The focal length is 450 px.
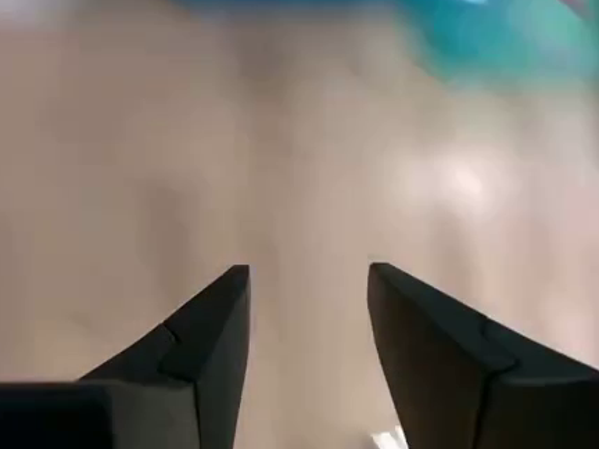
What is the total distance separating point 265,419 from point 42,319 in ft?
0.338

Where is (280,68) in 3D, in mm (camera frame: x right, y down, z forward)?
(-9, -73, 208)

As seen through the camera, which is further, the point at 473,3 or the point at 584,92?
the point at 584,92

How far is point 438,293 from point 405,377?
19 millimetres

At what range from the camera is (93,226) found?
0.552ft

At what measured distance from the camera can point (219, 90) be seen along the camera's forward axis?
19.4 centimetres

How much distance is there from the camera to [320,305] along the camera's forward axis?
216mm

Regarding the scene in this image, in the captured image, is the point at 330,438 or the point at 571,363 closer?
the point at 571,363

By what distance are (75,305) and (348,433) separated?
14.1 cm

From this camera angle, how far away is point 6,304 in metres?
0.154

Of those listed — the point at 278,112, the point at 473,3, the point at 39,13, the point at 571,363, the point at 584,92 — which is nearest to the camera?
the point at 571,363

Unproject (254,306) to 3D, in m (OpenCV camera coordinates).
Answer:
(-0.020, 0.036, 0.200)

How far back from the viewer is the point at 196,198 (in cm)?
18.8

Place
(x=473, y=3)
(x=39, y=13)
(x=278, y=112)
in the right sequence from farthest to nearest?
(x=473, y=3), (x=278, y=112), (x=39, y=13)

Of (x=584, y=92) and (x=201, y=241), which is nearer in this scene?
(x=201, y=241)

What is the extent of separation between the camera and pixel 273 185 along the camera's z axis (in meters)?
0.206

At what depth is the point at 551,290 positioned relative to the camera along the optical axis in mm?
300

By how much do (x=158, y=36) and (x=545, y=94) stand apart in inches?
9.92

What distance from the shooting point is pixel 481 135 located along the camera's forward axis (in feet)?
0.892

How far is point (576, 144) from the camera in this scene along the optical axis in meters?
0.317

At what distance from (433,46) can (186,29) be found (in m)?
0.142

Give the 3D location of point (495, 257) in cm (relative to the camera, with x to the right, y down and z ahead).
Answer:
(11.7, 1.9, 27.5)

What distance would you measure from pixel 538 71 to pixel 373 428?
245mm
